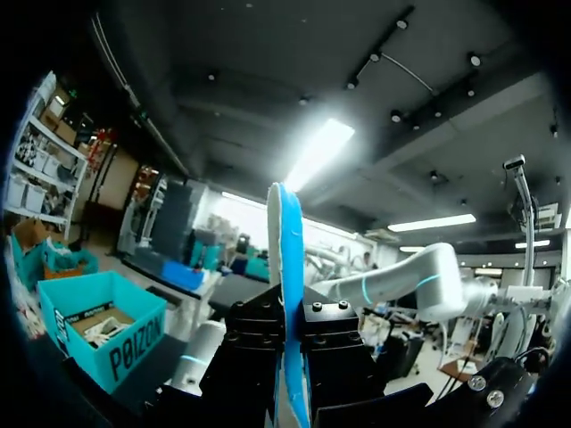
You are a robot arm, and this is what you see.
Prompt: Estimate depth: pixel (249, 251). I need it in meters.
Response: 3.990 meters

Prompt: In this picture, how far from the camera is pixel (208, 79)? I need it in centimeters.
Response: 184.8 centimeters

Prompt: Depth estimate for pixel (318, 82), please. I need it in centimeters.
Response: 164.1 centimeters

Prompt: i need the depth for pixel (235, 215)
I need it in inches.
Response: 182.2 inches

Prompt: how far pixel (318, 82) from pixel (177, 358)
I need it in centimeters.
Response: 239.6 centimeters

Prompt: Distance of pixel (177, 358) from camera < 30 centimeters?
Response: no

